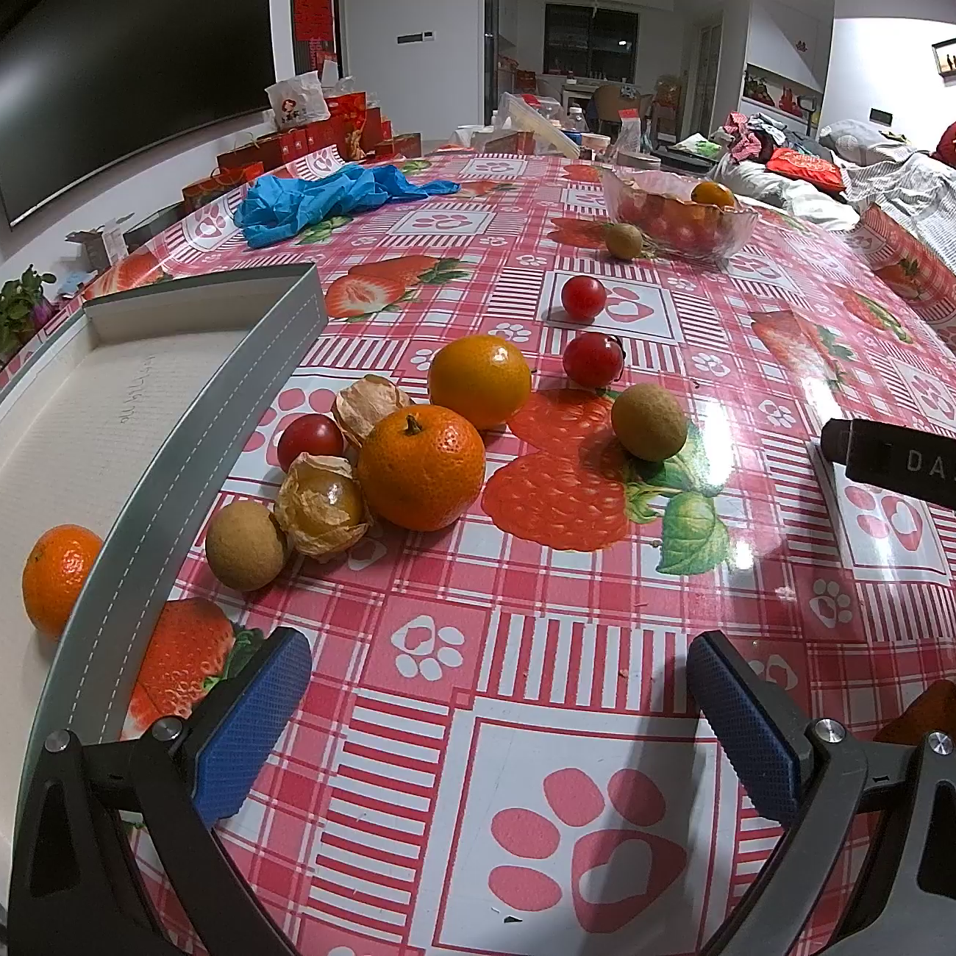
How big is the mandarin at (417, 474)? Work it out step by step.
Real size ≈ 3.5 cm
Edge pixels: (391, 521), (453, 411)
Size in pixels = √((453 − 391)² + (521 − 411)²) = 126 px
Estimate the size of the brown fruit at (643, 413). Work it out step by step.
Real size ≈ 2.7 cm
Edge pixels: (627, 389), (672, 456)
Size in pixels = √((672 − 627)² + (456 − 389)²) = 81 px
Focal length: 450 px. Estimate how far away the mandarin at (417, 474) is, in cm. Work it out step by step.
Distance = focal length × real size ÷ size in pixels = 450 × 3.5 ÷ 126 = 12.5 cm
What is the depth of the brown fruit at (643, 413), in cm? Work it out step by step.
Distance = focal length × real size ÷ size in pixels = 450 × 2.7 ÷ 81 = 15.0 cm
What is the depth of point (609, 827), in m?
0.085
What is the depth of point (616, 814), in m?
0.087
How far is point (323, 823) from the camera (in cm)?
8.4
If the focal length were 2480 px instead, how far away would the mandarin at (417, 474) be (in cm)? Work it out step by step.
Distance = focal length × real size ÷ size in pixels = 2480 × 3.5 ÷ 126 = 68.9 cm
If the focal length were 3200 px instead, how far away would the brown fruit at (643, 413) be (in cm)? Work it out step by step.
Distance = focal length × real size ÷ size in pixels = 3200 × 2.7 ÷ 81 = 106.7 cm
